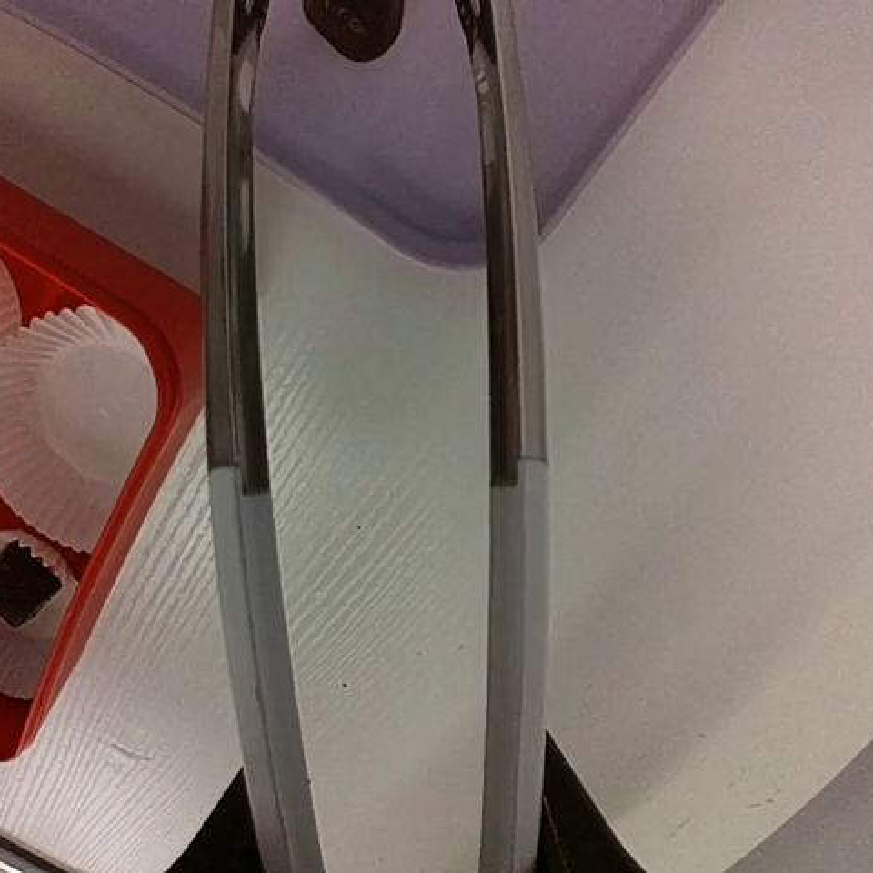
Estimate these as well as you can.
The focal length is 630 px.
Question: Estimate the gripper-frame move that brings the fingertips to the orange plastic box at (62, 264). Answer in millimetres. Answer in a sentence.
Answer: Measured from the fingertips in the gripper's frame, the orange plastic box at (62, 264) lies 83 mm left, 66 mm up and 81 mm forward.

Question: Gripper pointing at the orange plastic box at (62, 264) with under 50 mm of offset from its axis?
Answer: no

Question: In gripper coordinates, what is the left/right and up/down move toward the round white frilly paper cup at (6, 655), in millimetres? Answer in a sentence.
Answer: Move the gripper 160 mm left and 85 mm down.

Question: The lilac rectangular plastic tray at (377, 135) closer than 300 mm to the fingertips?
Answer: yes

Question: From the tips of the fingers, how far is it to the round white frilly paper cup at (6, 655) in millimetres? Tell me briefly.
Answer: 202 mm.

